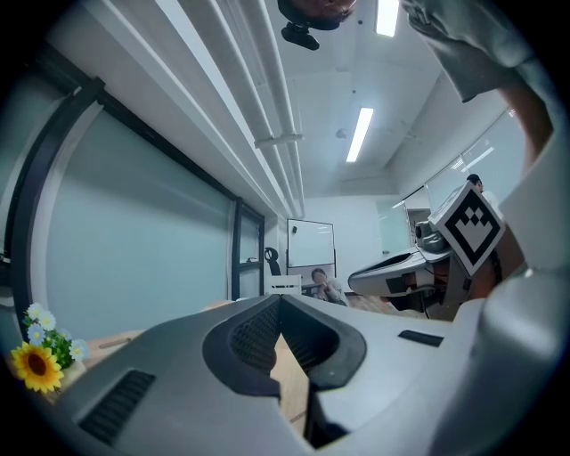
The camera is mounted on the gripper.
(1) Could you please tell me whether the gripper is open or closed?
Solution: It looks slightly open.
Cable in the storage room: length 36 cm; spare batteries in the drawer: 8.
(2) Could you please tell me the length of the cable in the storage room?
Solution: The cable in the storage room is 36 cm long.
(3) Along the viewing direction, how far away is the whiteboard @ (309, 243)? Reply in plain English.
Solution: Maybe 8.5ft.
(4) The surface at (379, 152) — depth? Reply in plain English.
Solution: I'd estimate 8.1ft.
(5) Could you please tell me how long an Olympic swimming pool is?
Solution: 50 meters
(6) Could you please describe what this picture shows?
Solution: A fisheye view from a gray gripper shows a bright white room with frosted glass panels on the left, a sunflower and small pale blue flowers at the lower left, a few people, and a whiteboard at the far end.
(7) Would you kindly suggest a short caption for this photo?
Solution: Gripper's fisheye view of an office
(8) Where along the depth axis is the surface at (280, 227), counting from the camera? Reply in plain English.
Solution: Roughly 8.6ft from the viewpoint.
